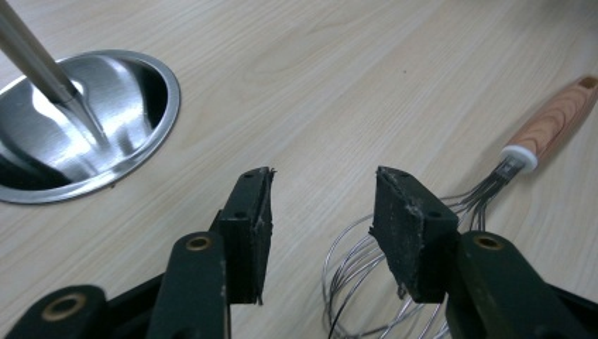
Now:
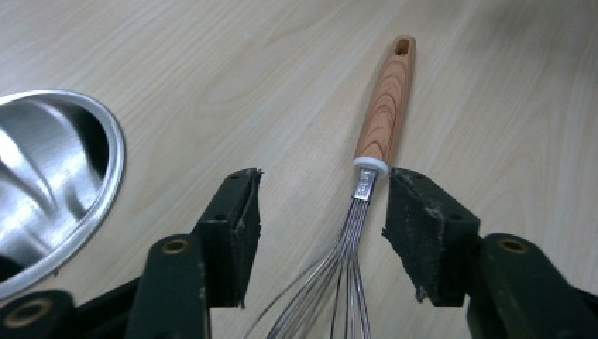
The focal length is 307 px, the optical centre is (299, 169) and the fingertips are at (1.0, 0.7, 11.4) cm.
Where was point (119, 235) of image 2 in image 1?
[168, 162]
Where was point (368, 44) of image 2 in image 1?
[398, 40]
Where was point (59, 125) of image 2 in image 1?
[124, 80]
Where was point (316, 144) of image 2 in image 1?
[347, 111]
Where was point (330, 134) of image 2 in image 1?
[359, 105]
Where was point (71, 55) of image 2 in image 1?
[142, 28]
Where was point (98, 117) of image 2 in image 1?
[159, 75]
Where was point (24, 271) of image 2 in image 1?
[72, 184]
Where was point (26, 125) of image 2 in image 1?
[93, 80]
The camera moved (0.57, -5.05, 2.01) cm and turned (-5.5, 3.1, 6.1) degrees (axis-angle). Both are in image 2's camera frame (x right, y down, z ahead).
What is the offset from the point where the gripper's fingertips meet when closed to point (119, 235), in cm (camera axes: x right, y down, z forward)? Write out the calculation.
Same point in image 1: (168, 162)
Lens distortion: small
Corrected for the turn = (168, 162) rotated by (5.5, -3.1, -6.1) degrees = (146, 147)
Disparity in y = 147 − 235 = -88 px
Pixels from centre = 147 − 169 = -22 px
Depth = (focal length × move down − pixels from centre × move ahead) / disparity = (307 × (-5.05) − (-22) × 2.01) / (-88) = (-1550.35 − (-44.22)) / (-88) = -1506.13 / (-88) = 17.1 cm
Right of the camera = (x − centre x) × depth / focal length = (119 − 299) × 17.1 / 307 = -10.0 cm
Down from the camera = (y − centre y) × depth / focal length = (235 − 169) × 17.1 / 307 = 3.7 cm
Offset = (right, down, depth) − fingertips = (-10.0, 3.7, 17.1) − (1.0, 0.7, 11.4) = (-11.0, 3.0, 5.7) cm
Between the fingers? no
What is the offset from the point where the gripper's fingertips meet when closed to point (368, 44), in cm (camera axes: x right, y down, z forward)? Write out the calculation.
Same point in image 1: (398, 40)
Lens distortion: small
Corrected for the turn = (398, 40) rotated by (5.5, -3.1, -6.1) degrees = (368, -3)
Disparity in y = -3 − 44 = -47 px
Pixels from centre = -3 − 169 = -172 px
Depth = (focal length × move down − pixels from centre × move ahead) / disparity = (307 × (-5.05) − (-172) × 2.01) / (-47) = (-1550.35 − (-345.72)) / (-47) = -1204.63 / (-47) = 25.6 cm
Right of the camera = (x − centre x) × depth / focal length = (368 − 299) × 25.6 / 307 = 5.8 cm
Down from the camera = (y − centre y) × depth / focal length = (44 − 169) × 25.6 / 307 = -10.4 cm
Offset = (right, down, depth) − fingertips = (5.8, -10.4, 25.6) − (1.0, 0.7, 11.4) = (4.8, -11.1, 14.2) cm
Between the fingers? no
